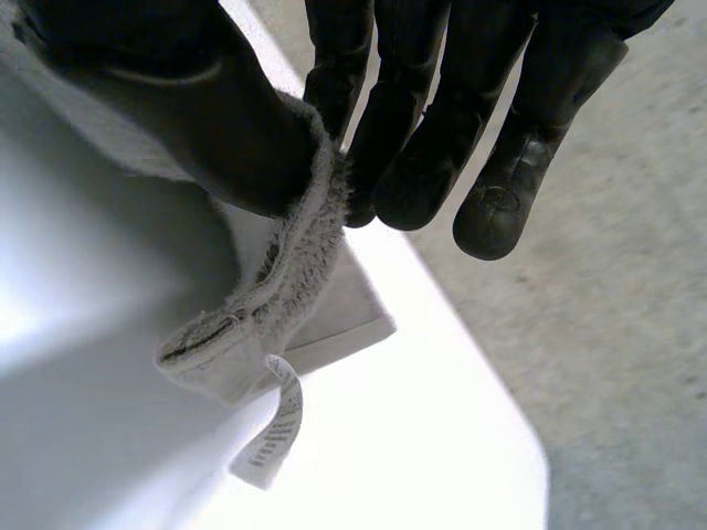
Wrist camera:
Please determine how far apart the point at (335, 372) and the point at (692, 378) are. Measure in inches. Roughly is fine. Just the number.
19
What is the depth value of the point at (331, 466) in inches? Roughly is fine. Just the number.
12
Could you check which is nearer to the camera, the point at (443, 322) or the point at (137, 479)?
point at (137, 479)
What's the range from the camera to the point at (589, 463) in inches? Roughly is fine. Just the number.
24
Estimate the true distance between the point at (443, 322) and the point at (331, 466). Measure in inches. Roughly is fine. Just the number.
13
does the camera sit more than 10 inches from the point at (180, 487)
No
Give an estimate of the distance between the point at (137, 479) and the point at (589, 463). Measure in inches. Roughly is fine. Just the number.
25
